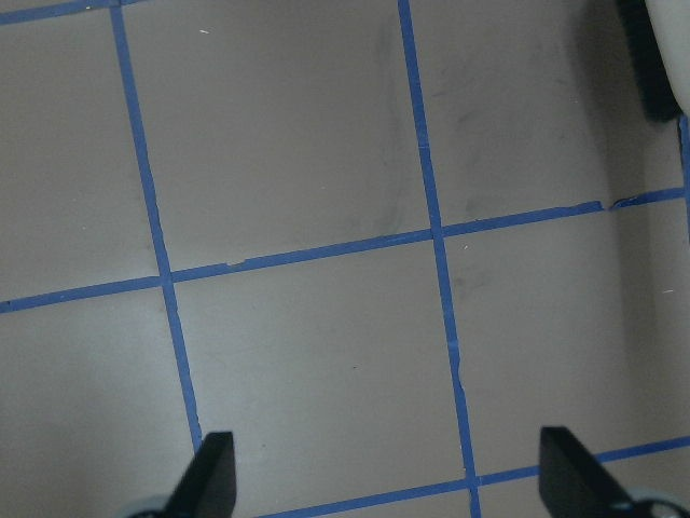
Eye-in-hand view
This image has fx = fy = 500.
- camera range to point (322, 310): 45 centimeters
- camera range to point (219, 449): 13 centimeters
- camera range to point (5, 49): 42 centimeters
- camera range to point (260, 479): 46 centimeters
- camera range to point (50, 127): 42 centimeters
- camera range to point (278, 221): 44 centimeters
